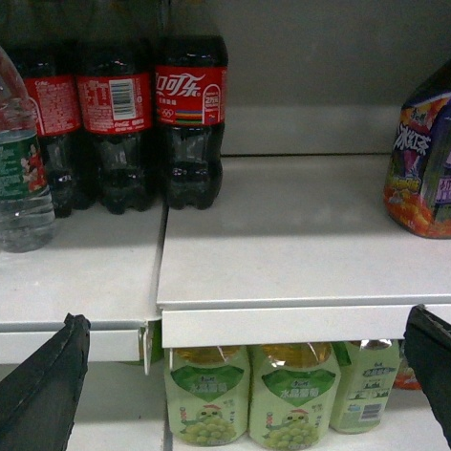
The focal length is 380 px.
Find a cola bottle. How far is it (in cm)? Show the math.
Position in the image: (192, 53)
Edges: (155, 103), (224, 105)
Apparent span = sqrt((224 - 155)^2 + (105 - 103)^2) = 69 px
Actual span ≈ 7.3 cm
Depth = focal length * actual span / apparent span = 380 * 7.3 / 69 = 40.2 cm
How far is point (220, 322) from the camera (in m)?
0.31
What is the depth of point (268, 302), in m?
0.31
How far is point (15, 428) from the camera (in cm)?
6.6
